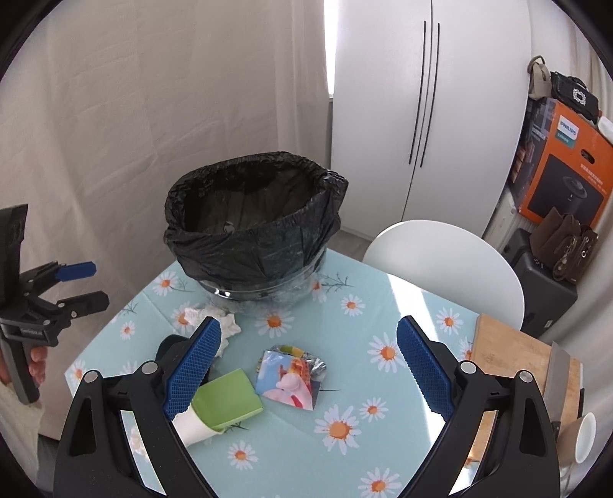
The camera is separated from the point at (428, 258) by 0.434 meters.
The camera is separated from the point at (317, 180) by 0.322 meters.
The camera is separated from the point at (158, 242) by 0.609 meters.
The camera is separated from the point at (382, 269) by 0.472 meters.
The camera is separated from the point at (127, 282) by 0.544 meters.
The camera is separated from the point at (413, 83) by 0.793 meters.
